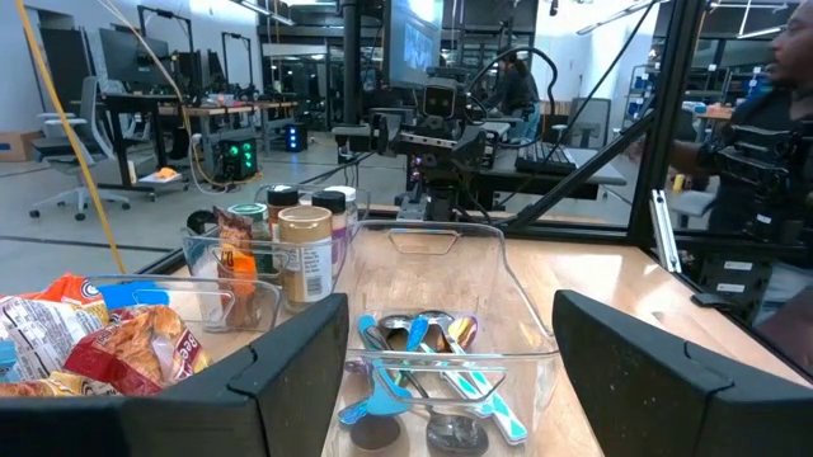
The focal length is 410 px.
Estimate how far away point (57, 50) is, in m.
3.50
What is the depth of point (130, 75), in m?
3.54
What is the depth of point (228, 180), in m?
4.41
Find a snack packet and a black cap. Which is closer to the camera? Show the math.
Snack packet: at (142, 354), depth ≈ 22.3 cm
Black cap: at (328, 198), depth ≈ 52.9 cm
Comparison: 22.3 < 52.9
Answer: snack packet
